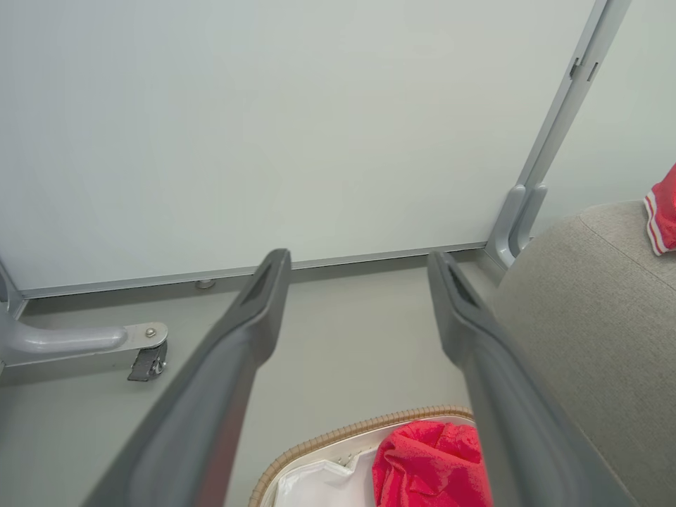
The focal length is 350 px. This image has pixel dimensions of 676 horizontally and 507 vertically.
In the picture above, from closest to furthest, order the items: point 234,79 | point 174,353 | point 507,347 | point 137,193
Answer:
point 507,347
point 234,79
point 137,193
point 174,353

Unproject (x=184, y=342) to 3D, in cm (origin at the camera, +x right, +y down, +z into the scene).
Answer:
(-26.9, 15.7, 61.1)

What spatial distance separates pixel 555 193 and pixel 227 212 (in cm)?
74.5

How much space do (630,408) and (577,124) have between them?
0.571 m

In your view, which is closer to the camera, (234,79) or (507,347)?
(507,347)

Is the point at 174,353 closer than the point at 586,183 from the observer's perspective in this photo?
Yes

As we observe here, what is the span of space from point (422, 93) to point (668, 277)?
0.416 m

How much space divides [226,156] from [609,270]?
543 mm

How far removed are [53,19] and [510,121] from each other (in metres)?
0.703

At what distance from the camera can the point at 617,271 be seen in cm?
39.7

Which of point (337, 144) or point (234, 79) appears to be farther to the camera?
point (337, 144)

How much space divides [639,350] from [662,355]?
0.021m

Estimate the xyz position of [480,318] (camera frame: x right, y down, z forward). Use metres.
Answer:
(0.033, 0.015, 0.078)

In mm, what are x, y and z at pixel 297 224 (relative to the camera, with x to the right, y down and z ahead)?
(-73, -54, 634)

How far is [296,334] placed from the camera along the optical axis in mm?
649

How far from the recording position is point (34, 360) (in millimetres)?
471

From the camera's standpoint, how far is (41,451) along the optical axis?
1.495 feet

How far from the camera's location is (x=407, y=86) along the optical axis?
0.530m

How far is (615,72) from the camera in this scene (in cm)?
62.1

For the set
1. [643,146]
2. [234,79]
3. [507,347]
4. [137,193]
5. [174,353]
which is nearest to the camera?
[507,347]

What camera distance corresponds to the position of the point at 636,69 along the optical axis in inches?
24.81

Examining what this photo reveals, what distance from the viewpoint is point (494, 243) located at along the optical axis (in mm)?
812

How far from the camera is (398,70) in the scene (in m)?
0.509
